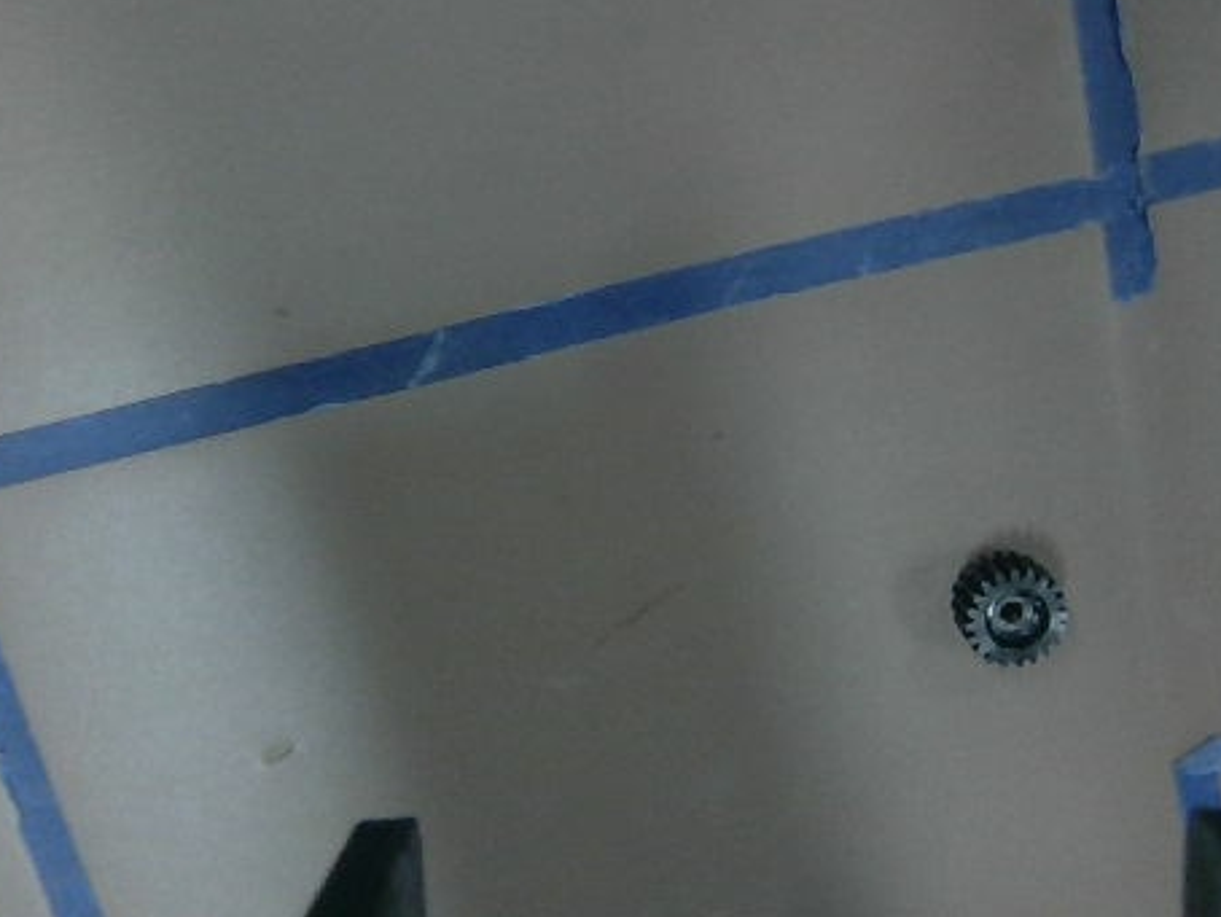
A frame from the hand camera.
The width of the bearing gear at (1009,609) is 2.2 cm.
